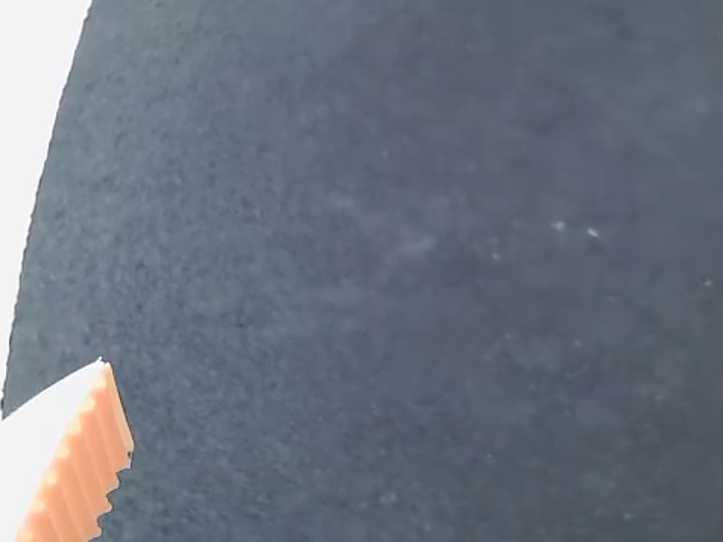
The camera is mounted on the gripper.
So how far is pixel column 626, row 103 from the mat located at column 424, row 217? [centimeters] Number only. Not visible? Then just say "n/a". 13.4
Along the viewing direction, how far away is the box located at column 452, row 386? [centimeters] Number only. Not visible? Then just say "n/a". n/a
